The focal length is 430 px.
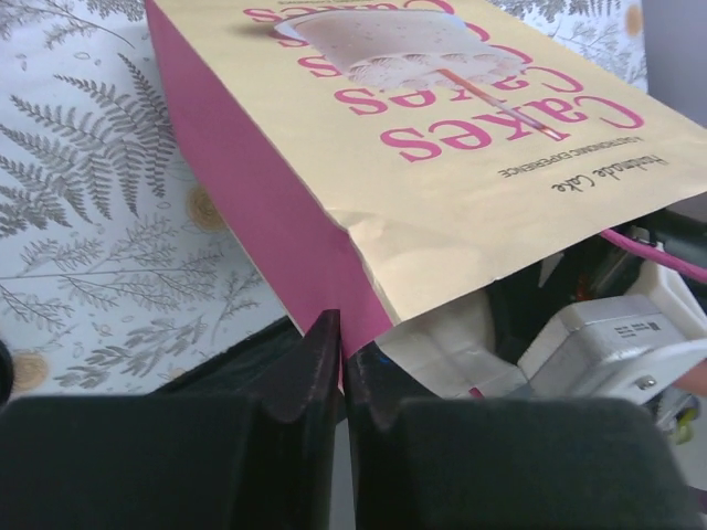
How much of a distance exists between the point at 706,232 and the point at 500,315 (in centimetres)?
9.9

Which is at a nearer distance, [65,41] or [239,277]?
[65,41]

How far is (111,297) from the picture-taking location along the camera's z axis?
31.7cm

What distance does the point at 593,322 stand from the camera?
0.14 metres

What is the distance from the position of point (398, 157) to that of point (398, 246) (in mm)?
42

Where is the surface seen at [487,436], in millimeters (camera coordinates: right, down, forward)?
(11, 12, 32)

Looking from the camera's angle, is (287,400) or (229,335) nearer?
(287,400)

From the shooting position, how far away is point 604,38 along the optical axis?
0.55 metres

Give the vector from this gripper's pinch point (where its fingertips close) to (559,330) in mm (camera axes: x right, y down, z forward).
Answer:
(76, 4, 1)

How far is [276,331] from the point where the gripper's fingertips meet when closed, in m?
0.25

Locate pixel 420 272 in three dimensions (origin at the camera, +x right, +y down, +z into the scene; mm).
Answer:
(18, 1, 103)

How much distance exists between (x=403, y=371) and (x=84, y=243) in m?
0.29

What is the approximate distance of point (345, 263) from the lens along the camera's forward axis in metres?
0.12

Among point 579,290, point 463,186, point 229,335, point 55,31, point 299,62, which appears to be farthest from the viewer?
point 229,335

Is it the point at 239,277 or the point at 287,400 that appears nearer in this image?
the point at 287,400

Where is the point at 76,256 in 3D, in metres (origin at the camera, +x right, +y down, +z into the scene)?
(-0.189, -0.009, 0.302)

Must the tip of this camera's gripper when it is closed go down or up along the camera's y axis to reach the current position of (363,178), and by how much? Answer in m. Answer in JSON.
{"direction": "up", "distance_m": 0.045}

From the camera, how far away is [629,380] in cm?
14.2

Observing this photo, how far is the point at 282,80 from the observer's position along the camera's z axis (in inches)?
6.66

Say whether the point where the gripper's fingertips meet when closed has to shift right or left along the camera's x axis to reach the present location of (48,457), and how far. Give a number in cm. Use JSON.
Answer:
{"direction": "left", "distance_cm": 2.0}

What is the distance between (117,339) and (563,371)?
0.30m

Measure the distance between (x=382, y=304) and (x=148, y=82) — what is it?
0.952 feet

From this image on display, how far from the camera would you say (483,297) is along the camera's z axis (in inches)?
9.99

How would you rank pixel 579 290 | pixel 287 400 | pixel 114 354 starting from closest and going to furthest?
pixel 287 400, pixel 579 290, pixel 114 354

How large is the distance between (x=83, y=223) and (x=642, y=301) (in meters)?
0.33

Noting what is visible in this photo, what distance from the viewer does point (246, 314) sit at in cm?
37.2

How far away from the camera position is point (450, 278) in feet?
0.34
